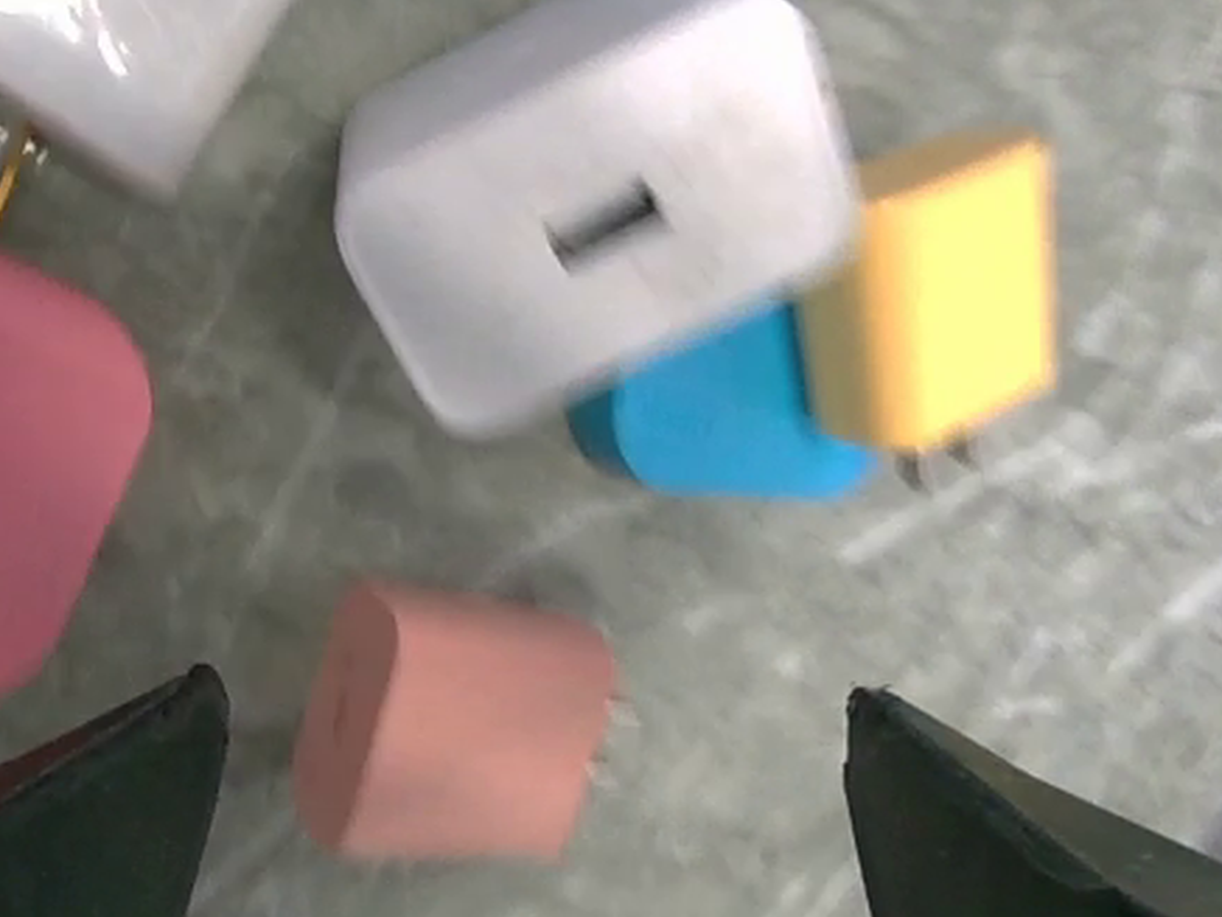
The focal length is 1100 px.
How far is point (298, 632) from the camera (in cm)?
18.2
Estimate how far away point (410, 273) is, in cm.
11.6
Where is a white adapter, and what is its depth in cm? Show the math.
Position in the image: (620, 169)
Edge pixels: (364, 298), (825, 67)
Apparent size = √((825 - 364)² + (298 - 67)²) = 516 px
True size ≈ 5.4 cm
Depth = focal length · true size / apparent size = 1100 · 5.4 / 516 = 11.5 cm
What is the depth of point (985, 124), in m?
0.23
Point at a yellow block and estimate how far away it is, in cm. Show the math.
Position in the image: (931, 329)
Edge pixels: (922, 147), (931, 447)
Apparent size = √((931 - 922)² + (447 - 147)²) = 300 px
True size ≈ 5.0 cm
Depth = focal length · true size / apparent size = 1100 · 5.0 / 300 = 18.3 cm
